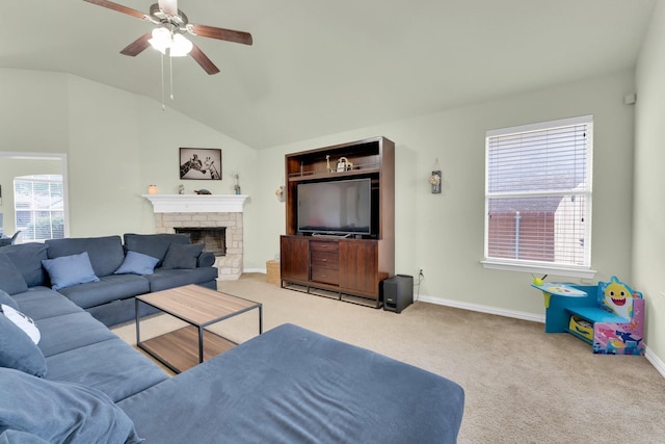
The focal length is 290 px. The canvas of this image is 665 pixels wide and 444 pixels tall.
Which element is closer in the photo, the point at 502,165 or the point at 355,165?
the point at 502,165

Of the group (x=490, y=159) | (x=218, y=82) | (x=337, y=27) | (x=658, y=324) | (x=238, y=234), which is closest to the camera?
(x=658, y=324)

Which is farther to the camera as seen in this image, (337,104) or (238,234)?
(238,234)

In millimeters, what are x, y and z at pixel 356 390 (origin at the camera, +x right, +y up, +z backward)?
(104, -719, -1239)

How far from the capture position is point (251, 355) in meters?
1.53

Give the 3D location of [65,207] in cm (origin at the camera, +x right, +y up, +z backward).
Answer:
(-431, 24, -469)

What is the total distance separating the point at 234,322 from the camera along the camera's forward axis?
3.12 meters

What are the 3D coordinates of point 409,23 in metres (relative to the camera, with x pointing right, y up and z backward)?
(0.72, 1.84, -2.70)

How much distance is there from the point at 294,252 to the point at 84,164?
3.83m

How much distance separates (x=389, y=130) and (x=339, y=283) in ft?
7.39

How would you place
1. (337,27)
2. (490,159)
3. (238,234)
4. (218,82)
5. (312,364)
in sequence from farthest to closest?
1. (238,234)
2. (218,82)
3. (490,159)
4. (337,27)
5. (312,364)

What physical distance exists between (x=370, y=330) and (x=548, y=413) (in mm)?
1533

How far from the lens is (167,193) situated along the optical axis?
17.9 feet

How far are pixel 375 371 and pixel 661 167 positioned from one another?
266 cm

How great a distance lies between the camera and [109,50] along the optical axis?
12.8 ft

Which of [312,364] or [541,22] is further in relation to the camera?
[541,22]

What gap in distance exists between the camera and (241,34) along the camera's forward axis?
2285 mm

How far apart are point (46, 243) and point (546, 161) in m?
5.60

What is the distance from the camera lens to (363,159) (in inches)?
168

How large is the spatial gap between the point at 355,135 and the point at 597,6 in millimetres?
2784

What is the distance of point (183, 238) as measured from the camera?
4.23 m

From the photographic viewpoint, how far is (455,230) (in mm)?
3631

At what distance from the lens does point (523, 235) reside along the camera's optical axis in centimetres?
330
